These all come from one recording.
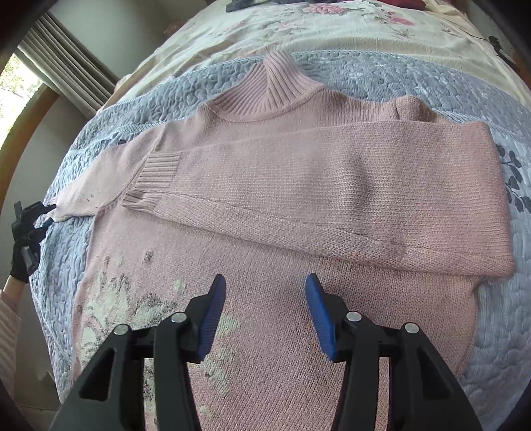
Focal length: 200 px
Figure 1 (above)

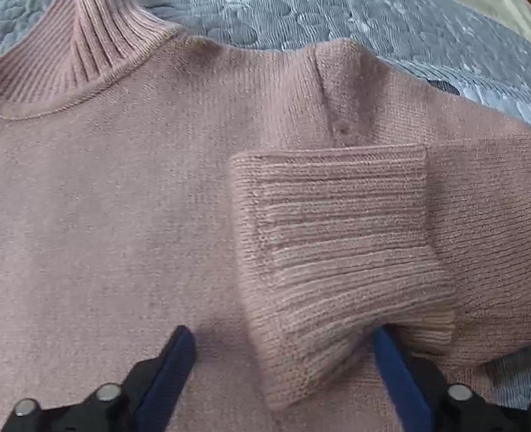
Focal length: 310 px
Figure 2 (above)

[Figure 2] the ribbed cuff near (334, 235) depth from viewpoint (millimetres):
123
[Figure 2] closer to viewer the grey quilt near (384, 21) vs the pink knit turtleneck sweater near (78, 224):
pink knit turtleneck sweater
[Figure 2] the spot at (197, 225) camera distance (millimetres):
133
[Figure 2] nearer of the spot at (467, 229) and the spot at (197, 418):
spot at (197, 418)
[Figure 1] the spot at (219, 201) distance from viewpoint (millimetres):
186
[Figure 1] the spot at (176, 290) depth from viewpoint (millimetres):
162
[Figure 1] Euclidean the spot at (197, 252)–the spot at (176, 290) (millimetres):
40
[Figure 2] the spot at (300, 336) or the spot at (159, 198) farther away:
spot at (159, 198)
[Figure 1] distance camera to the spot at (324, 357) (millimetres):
109
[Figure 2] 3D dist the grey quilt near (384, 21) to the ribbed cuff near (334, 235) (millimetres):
207
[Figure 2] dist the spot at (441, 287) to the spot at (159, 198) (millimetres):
130
